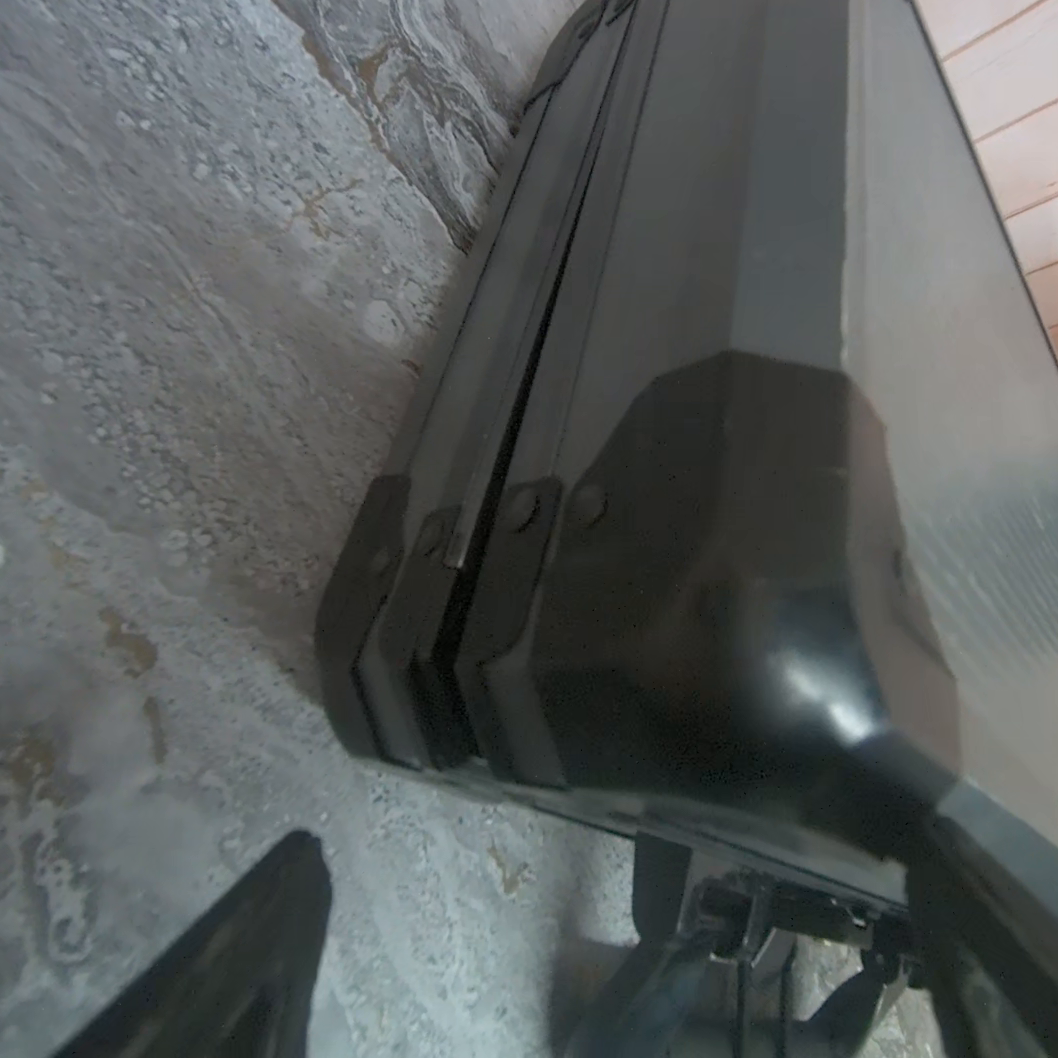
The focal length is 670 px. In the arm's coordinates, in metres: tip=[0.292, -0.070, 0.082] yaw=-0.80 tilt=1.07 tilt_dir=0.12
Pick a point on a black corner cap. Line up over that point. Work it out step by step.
Black corner cap: at (372, 551)
Spot straight below the gripper: (371, 806)
Error right in the picture ≈ -0.018 m
Error up in the picture ≈ 0.044 m
Picture right, in the arm's axes = (cos(yaw), sin(yaw)) = (cos(-0.80), sin(-0.80)) = (0.697, -0.717)
Picture up, in the arm's axes = (-sin(yaw), cos(yaw)) = (0.717, 0.697)
Move = error right * picture right + error up * picture up = -0.018 * (0.697, -0.717) + 0.044 * (0.717, 0.697) = (0.019, 0.044) m
New position = tip + move = (0.292, -0.070) + (0.019, 0.044) = (0.311, -0.026) m
Distance to move = sqrt(0.019^2 + 0.044^2) = 0.048 m
Already lined up (within 0.02 m)? 0.048 >= 0.02, so no
